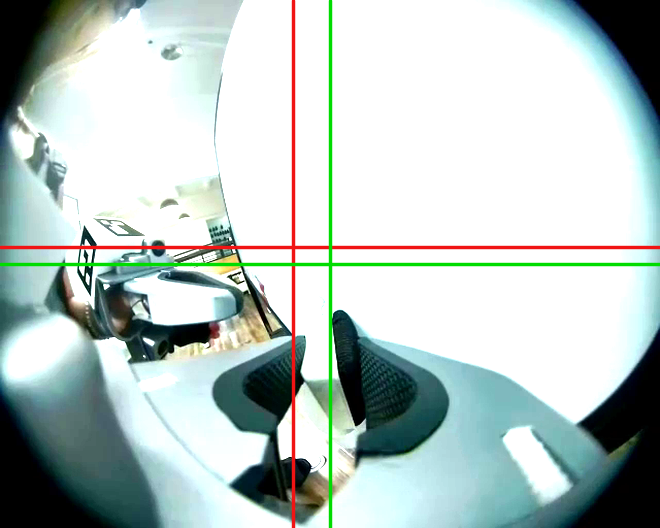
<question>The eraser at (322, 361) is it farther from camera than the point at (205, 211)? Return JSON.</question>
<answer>{"value": false}</answer>
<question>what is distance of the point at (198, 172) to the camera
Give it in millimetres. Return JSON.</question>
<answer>{"value_mm": 1853}</answer>
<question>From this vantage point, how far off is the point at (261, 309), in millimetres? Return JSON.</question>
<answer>{"value_mm": 1079}</answer>
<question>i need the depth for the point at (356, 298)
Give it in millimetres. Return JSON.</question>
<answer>{"value_mm": 121}</answer>
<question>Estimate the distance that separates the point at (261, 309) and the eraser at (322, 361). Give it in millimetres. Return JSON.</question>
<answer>{"value_mm": 1155}</answer>
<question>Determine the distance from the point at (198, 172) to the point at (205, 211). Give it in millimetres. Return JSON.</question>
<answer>{"value_mm": 3105}</answer>
